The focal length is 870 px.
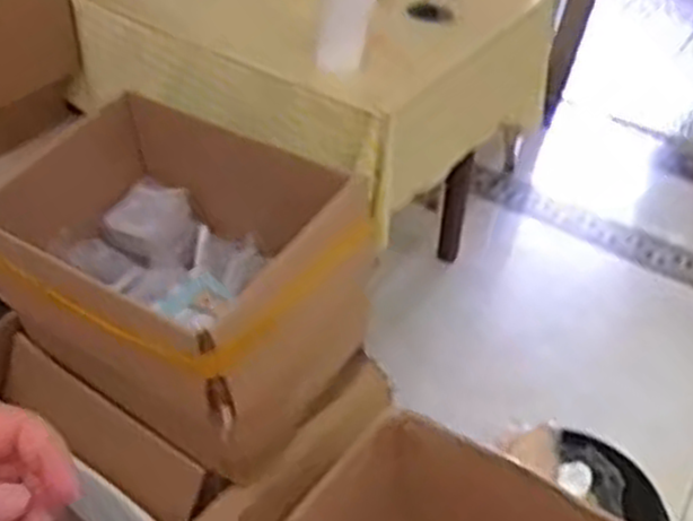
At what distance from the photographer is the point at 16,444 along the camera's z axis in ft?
1.16

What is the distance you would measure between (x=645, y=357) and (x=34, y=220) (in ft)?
4.79

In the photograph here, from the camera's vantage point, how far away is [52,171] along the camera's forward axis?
1.39m

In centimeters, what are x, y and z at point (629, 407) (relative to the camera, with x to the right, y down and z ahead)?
(62.4, 32.6, 204.2)

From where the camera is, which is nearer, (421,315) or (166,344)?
(166,344)

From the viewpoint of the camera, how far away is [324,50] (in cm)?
142.9

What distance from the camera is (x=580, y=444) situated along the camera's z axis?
151.7cm

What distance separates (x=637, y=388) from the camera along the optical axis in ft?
6.86

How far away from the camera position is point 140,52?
61.78 inches

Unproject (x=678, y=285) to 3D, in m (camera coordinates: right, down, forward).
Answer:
(0.830, 0.060, 2.311)

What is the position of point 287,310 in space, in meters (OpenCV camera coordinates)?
(-0.077, 0.063, 1.111)

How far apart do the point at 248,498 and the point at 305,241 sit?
15.68 inches

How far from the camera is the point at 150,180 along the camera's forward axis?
1.46m

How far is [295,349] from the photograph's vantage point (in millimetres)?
1152

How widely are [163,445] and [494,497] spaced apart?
49.2 cm

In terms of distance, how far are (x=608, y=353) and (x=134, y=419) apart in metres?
1.28

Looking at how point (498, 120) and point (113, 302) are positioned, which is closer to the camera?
point (113, 302)

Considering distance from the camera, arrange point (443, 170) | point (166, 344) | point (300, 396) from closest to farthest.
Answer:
point (166, 344)
point (300, 396)
point (443, 170)

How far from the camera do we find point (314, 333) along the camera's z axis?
3.817ft

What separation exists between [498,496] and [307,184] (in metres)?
0.56

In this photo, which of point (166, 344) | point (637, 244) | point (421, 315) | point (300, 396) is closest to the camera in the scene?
point (166, 344)

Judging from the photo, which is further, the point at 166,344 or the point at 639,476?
the point at 639,476

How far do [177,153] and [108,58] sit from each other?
10.34 inches
